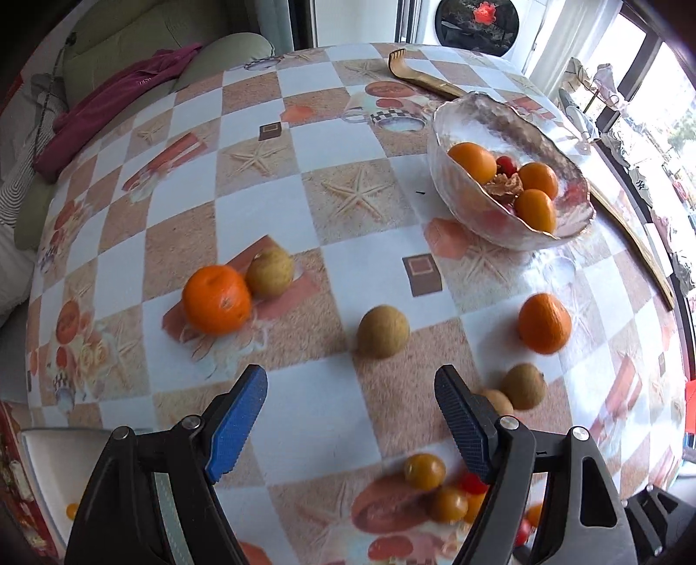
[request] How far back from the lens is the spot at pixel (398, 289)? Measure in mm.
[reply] Depth: 150 millimeters.
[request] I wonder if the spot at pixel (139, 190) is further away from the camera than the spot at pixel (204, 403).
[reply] yes
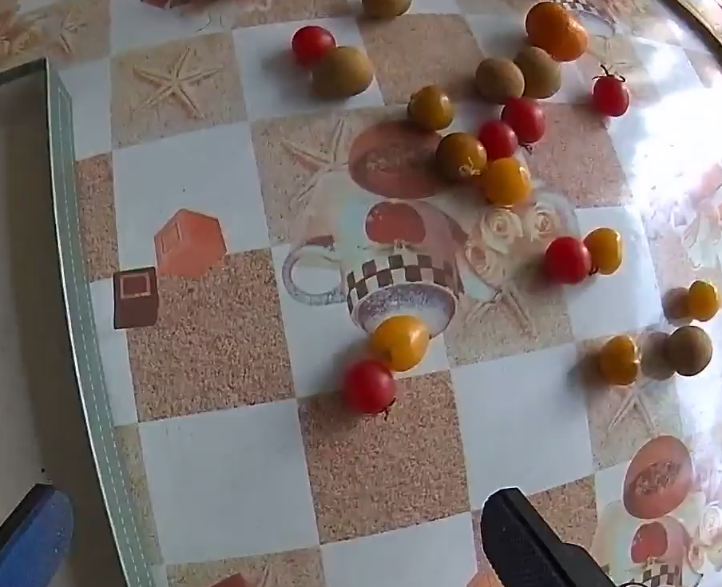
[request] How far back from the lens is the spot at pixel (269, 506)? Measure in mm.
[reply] Depth: 181 millimeters.
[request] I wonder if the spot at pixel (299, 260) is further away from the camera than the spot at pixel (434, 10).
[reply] no
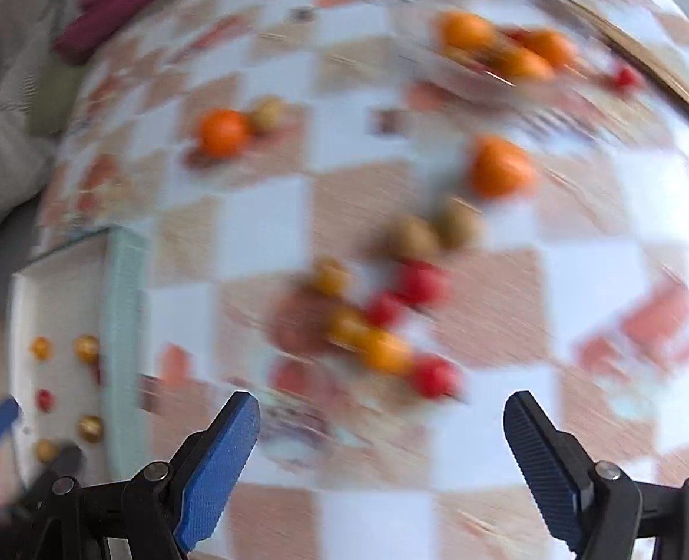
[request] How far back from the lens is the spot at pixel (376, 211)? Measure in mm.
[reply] Depth: 206 millimeters.
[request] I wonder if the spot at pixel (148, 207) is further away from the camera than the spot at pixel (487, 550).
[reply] yes
